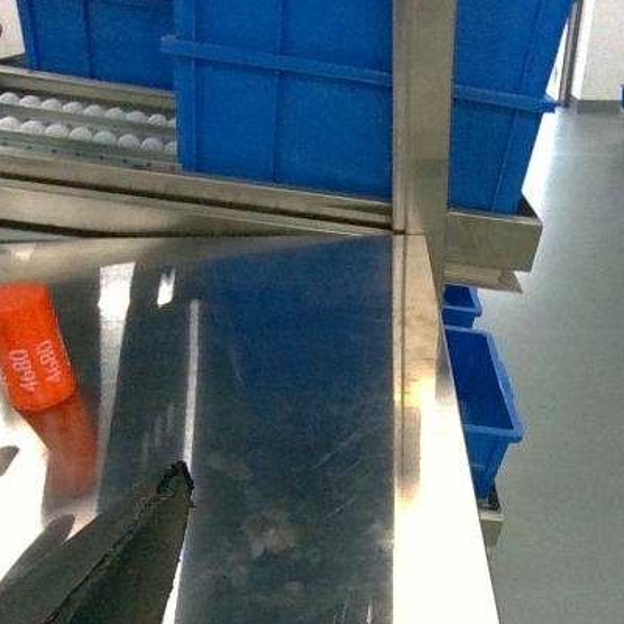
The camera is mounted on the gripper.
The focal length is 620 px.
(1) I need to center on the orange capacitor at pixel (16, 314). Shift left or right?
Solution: left
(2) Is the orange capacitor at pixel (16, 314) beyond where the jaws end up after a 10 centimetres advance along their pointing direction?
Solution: yes
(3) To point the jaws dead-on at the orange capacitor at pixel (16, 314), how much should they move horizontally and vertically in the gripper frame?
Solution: left by 26.1 centimetres, then down by 12.2 centimetres
